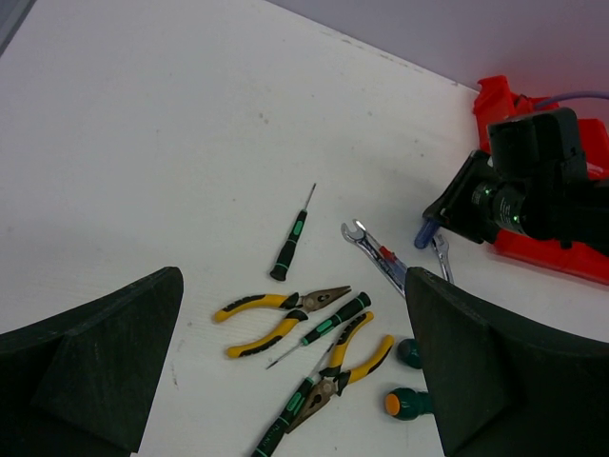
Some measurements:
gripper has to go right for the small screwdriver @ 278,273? no
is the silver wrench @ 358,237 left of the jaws no
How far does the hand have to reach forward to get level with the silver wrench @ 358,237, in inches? 8.8 inches
